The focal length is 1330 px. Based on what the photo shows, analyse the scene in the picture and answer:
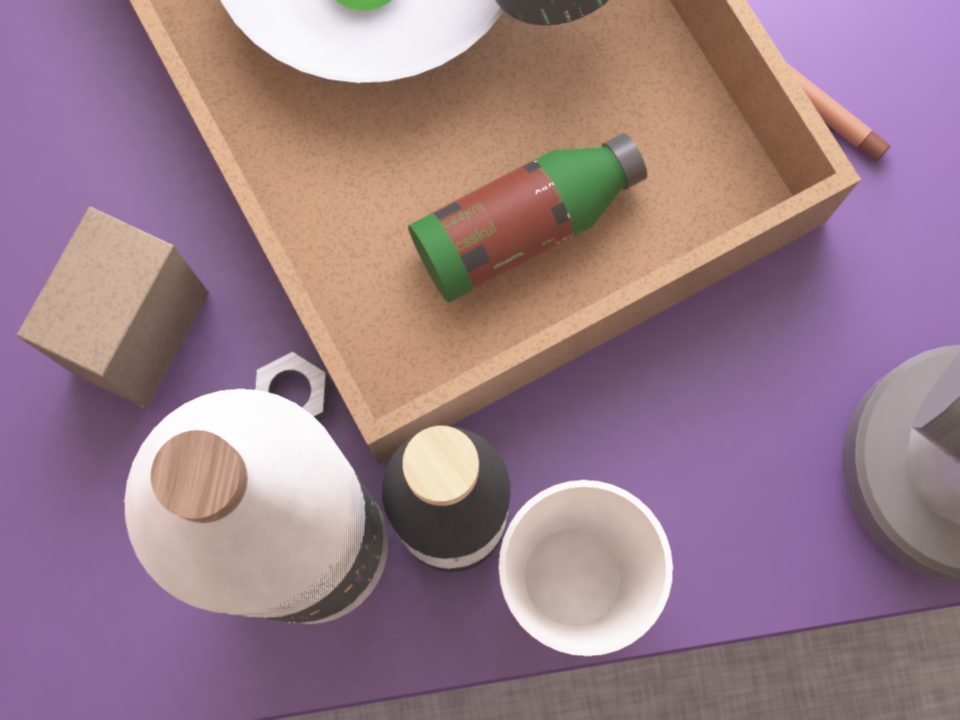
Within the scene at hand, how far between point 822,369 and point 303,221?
1.035 ft

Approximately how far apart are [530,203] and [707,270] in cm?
10.4

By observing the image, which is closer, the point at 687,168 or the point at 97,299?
the point at 97,299

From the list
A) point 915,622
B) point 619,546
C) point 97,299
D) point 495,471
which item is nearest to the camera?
point 495,471

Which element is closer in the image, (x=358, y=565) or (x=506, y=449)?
(x=358, y=565)

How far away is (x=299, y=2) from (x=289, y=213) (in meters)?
0.133

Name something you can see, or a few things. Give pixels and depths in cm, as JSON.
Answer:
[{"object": "bottle", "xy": [254, 511], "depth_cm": 47.4}, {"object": "box", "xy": [115, 307], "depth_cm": 68.1}]

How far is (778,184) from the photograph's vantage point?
793 mm

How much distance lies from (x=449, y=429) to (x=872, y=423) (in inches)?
11.90

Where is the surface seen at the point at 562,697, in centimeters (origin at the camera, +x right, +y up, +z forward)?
(8.6, -35.1, 138.4)

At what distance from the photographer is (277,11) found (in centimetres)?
80.0

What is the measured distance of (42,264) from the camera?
2.575ft

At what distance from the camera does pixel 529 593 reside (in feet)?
2.430

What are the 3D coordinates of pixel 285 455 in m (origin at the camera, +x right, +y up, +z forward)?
(-0.072, -0.035, 0.494)

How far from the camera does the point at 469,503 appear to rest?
571 mm

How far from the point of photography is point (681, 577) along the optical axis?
0.747 metres

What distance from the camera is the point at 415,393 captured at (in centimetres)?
76.6

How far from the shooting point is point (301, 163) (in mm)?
795
